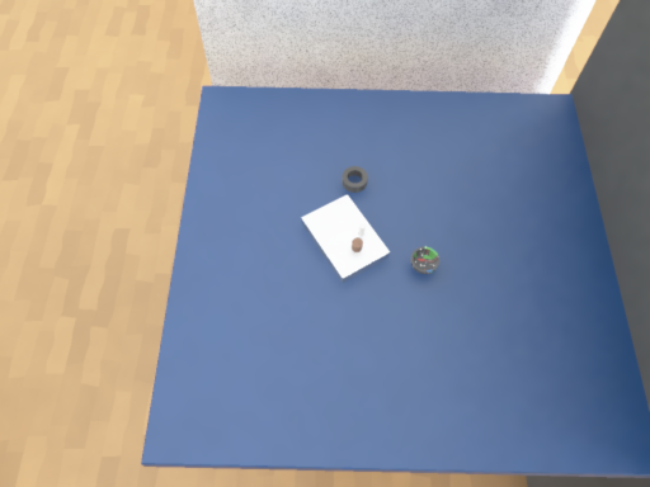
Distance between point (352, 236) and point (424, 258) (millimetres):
143 mm
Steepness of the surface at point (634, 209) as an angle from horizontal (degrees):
90°
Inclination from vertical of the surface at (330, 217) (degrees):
90°
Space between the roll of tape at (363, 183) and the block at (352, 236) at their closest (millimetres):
23 mm
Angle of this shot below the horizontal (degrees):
61°
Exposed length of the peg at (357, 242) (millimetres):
19 mm
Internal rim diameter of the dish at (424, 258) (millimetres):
46 mm
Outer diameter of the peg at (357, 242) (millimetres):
22 mm
